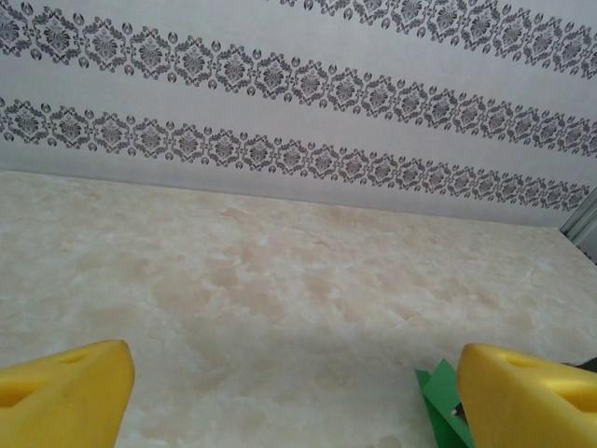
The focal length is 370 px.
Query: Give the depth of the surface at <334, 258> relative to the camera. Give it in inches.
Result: 22.8 in.
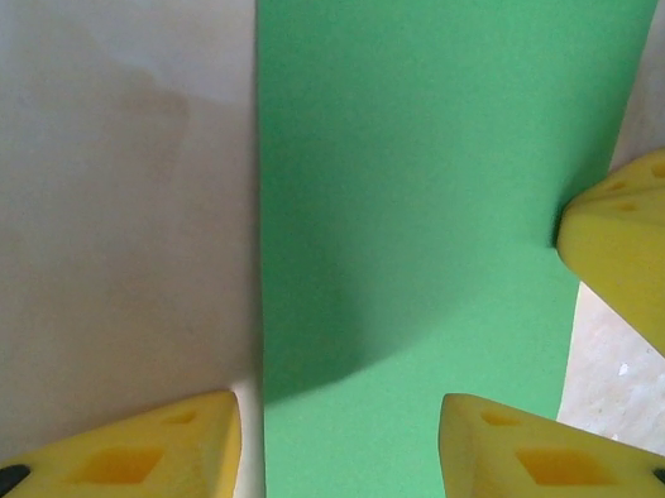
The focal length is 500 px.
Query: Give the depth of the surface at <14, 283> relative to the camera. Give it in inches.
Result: 2.6 in.
